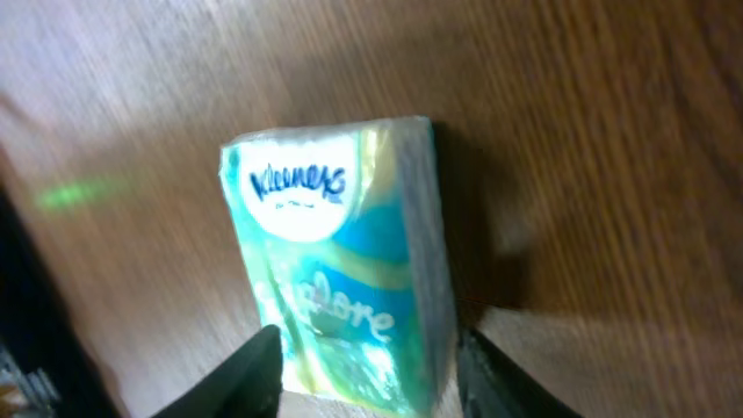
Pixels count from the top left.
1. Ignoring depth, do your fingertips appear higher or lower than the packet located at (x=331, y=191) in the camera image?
The fingertips are lower in the camera image.
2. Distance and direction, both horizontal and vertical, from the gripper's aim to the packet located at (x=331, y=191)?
In the wrist camera view, aligning the jaws with the packet takes a move of 0.7 cm left and 4.2 cm up.
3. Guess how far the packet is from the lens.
The depth at the packet is 7.8 cm.
